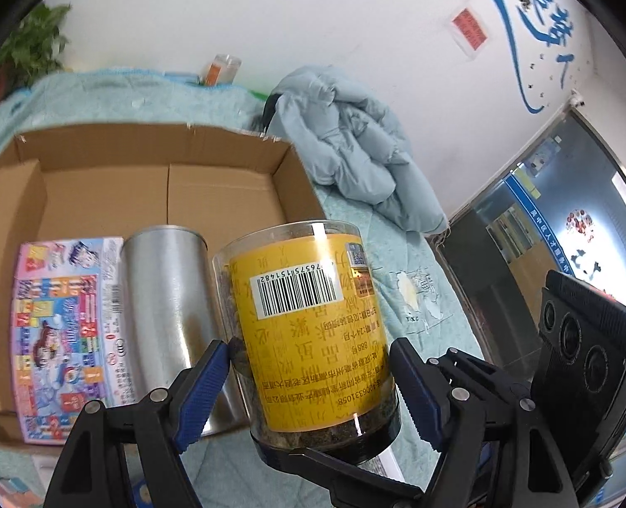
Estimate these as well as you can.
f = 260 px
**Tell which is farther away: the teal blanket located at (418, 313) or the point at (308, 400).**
teal blanket located at (418, 313)

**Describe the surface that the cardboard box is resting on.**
A pale blue-green cloth

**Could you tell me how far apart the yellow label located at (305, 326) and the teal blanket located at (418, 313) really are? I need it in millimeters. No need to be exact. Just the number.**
407

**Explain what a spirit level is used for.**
A spirit level is used to check whether a surface is perfectly horizontal or vertical.

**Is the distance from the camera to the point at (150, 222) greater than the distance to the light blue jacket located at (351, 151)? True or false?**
false

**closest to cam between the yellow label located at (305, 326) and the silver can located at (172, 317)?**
yellow label

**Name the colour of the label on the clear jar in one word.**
Yellow

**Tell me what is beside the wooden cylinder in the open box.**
The cylinder is shiny metal, not wooden; a colourful packet is beside it.

